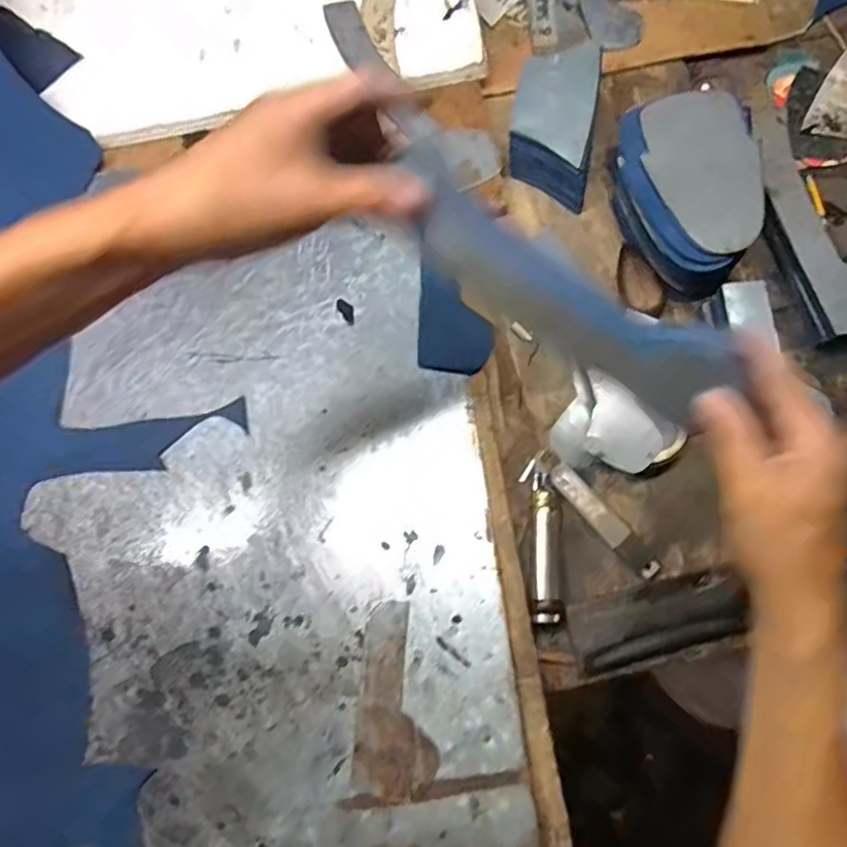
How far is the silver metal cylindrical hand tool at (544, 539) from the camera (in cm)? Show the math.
Edge pixels: (536, 454), (552, 628)
Physical span across the view ≈ 14.7 cm
Span in pixels = √((552 - 536)² + (628 - 454)²) = 175 px
Focal length ≈ 590 px
Depth = focal length × physical span / span in pixels = 590 × 14.7 / 175 = 49.6 cm
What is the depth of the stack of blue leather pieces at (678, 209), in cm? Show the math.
Edge pixels: (689, 91), (689, 302)
Physical span across the view ≈ 18.9 cm
Span in pixels = 302 - 91 = 211 px
Depth = focal length × physical span / span in pixels = 590 × 18.9 / 211 = 52.8 cm
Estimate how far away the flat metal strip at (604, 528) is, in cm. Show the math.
Edge pixels: (552, 469), (656, 575)
Physical span across the view ≈ 12.7 cm
Span in pixels = √((656 - 552)² + (575 - 469)²) = 148 px
Depth = focal length × physical span / span in pixels = 590 × 12.7 / 148 = 50.6 cm
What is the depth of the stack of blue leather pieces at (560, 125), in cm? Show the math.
Edge pixels: (589, 39), (566, 209)
Physical span across the view ≈ 16.3 cm
Span in pixels = √((589 - 566)² + (209 - 39)²) = 172 px
Depth = focal length × physical span / span in pixels = 590 × 16.3 / 172 = 55.9 cm
